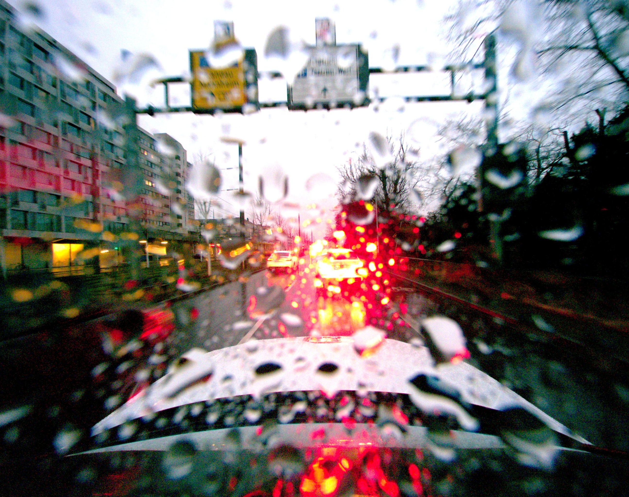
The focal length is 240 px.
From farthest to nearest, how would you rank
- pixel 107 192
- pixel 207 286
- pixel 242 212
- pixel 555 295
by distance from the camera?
pixel 107 192 → pixel 242 212 → pixel 207 286 → pixel 555 295

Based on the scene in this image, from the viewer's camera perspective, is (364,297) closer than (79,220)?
Yes

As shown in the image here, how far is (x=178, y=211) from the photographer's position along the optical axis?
7642 cm

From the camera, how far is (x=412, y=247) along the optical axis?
1911 cm

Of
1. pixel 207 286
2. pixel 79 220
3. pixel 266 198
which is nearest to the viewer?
pixel 207 286

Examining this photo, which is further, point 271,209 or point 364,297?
point 271,209

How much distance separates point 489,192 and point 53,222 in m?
49.5

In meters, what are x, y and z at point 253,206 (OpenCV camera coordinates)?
(-6.18, -3.78, 22.21)

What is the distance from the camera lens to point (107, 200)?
41310 millimetres

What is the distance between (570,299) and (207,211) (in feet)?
43.7

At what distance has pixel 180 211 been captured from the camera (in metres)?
77.4

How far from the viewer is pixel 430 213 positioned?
14.9 meters

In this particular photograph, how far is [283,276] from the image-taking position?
48.7ft

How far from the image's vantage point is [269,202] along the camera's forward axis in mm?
22298

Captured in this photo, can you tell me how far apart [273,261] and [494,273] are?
11.4m

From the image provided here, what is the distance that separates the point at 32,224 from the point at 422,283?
153 ft

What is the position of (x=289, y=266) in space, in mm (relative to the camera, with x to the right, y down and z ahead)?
(-1885, 1205, 14943)

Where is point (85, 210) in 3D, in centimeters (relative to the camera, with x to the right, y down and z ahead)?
(-3717, -569, 3745)

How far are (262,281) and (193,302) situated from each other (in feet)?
26.0

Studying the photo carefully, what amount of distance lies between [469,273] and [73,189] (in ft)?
170

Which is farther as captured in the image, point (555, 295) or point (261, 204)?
point (261, 204)

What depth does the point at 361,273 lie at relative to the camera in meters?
8.29

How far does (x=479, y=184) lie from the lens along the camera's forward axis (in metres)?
6.78
